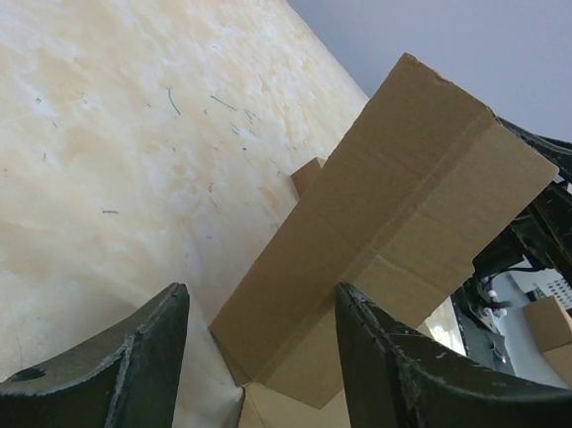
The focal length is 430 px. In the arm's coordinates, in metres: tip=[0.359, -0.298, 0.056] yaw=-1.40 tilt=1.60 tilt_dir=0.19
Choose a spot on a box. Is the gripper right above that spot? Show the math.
Box: at (429, 178)
Spot straight below the gripper: (189, 340)
Gap right in the picture: about 0.012 m
Gap up in the picture: about 0.013 m
Picture right, in the arm's axes = (cos(yaw), sin(yaw)) = (cos(-1.40), sin(-1.40)) = (0.170, -0.985)
Picture up, in the arm's axes = (-sin(yaw), cos(yaw)) = (0.985, 0.170)
Move = gap right * picture right + gap up * picture up = 0.012 * (0.170, -0.985) + 0.013 * (0.985, 0.170) = (0.015, -0.010) m
Target = tip + move = (0.359, -0.298) + (0.015, -0.010) = (0.374, -0.308) m
Length of the move = sqrt(0.015^2 + (-0.010)^2) = 0.018 m
Lined up (within 0.02 m)? 0.018 < 0.02, so yes
